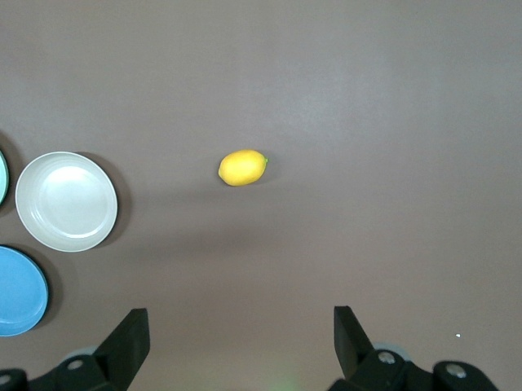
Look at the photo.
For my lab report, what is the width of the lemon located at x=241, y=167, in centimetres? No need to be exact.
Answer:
8 cm
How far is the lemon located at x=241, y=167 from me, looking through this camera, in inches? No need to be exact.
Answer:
22 in
